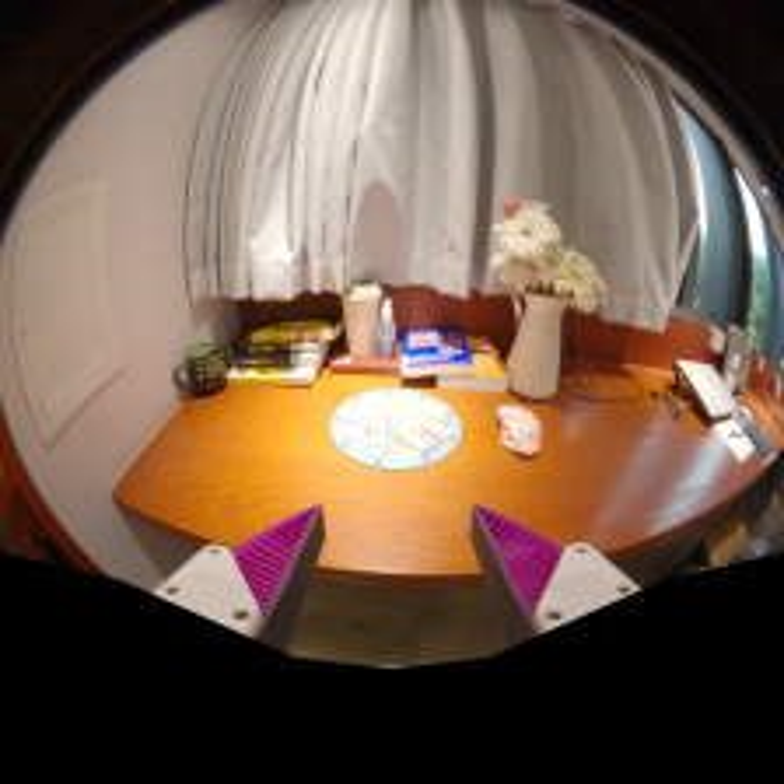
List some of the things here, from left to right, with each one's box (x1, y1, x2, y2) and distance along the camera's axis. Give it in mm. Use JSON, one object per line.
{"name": "dark green mug", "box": [175, 343, 228, 396], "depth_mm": 555}
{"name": "book", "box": [228, 364, 322, 385], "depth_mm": 627}
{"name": "book", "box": [228, 340, 326, 368], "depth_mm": 650}
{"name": "book", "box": [245, 318, 343, 343], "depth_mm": 644}
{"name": "round placemat", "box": [329, 388, 462, 469], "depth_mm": 510}
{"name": "book", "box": [329, 343, 402, 374], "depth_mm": 666}
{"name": "white container", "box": [343, 284, 382, 357], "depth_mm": 620}
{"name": "clear spray bottle", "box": [378, 298, 396, 360], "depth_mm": 633}
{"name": "book", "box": [399, 326, 472, 378], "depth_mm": 655}
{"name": "book", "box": [438, 336, 508, 392], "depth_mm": 636}
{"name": "pink scrunchie", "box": [497, 406, 542, 455], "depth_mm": 455}
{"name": "white pitcher vase", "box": [508, 294, 567, 399], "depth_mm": 565}
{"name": "black cable", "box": [564, 312, 644, 402], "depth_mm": 658}

